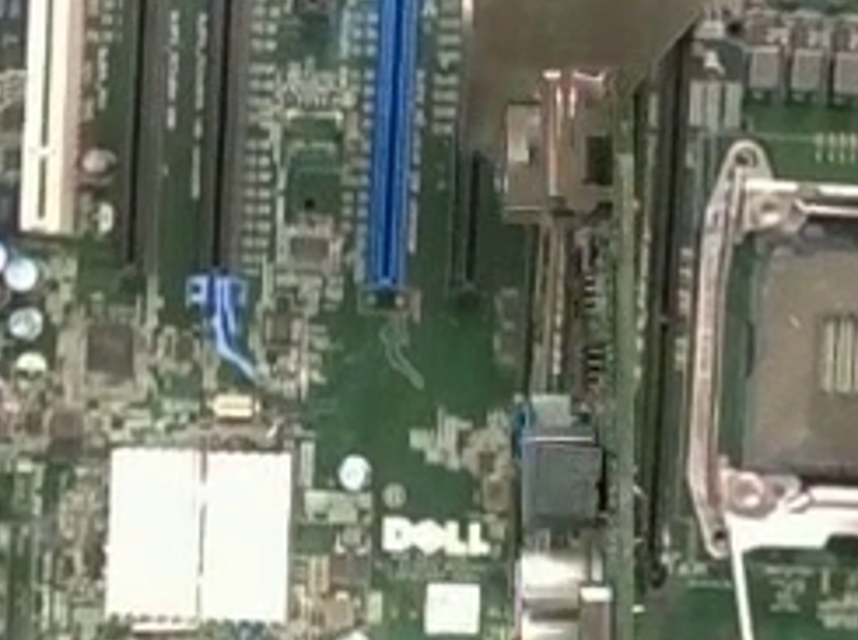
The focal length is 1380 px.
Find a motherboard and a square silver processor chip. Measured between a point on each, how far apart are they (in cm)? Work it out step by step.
Motherboard: at (313, 358), depth: about 34.0 cm
Square silver processor chip: at (849, 316), depth: about 34.3 cm
Gap in the image plane: about 13.3 cm
Depth gap = 34.3 - 34.0 = 0.3 cm
Distance = sqrt(gap in the image plane^2 + depth gap^2) = sqrt(13.3^2 + 0.3^2) = 13.3 cm
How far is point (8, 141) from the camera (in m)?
0.336
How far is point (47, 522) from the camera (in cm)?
34.0
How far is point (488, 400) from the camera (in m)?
0.342
